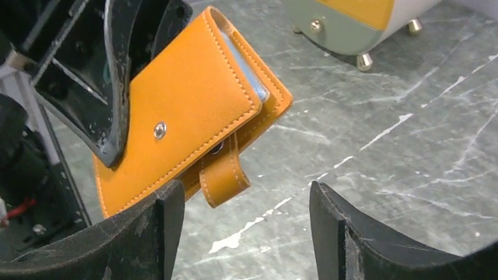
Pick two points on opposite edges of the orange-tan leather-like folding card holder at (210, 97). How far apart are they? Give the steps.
Actual span ≈ 11.3 cm
Opposite edges: (105, 216), (263, 62)
Apparent span = √((263 - 105)² + (216 - 62)²) = 221 px
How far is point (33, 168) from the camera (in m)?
0.46
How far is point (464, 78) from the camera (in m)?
0.54
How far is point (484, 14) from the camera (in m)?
0.63
